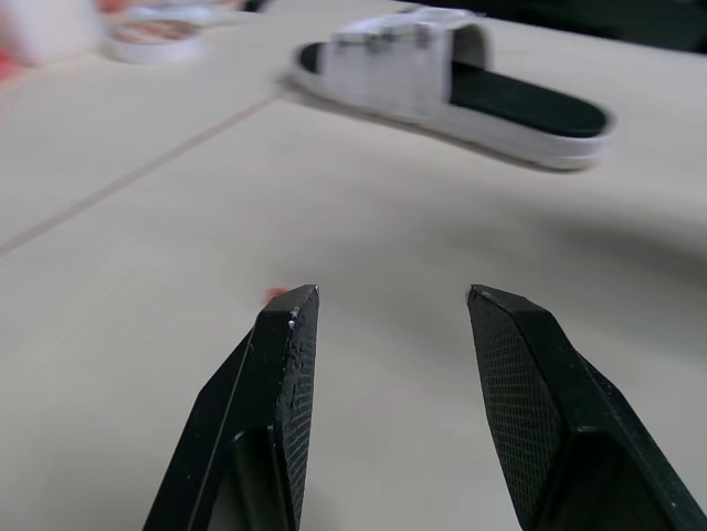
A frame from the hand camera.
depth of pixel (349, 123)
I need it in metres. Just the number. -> 0.323
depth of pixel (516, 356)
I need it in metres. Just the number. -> 0.071
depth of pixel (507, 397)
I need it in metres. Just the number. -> 0.076
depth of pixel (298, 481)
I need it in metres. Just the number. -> 0.070
